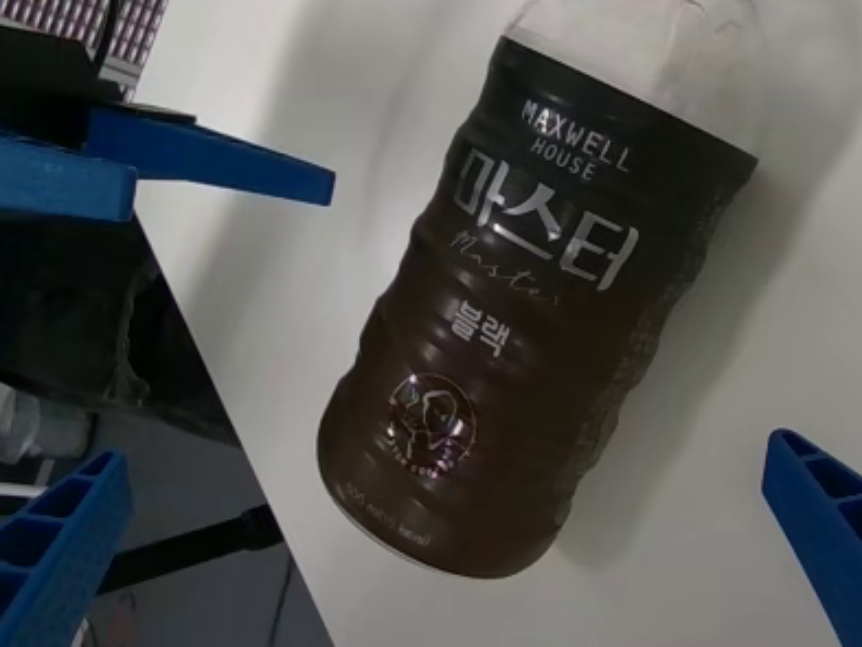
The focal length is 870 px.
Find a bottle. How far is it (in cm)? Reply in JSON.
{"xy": [604, 150], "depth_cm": 18.4}
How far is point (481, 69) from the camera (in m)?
0.340
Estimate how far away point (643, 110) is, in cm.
18.3
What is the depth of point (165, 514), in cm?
273.9
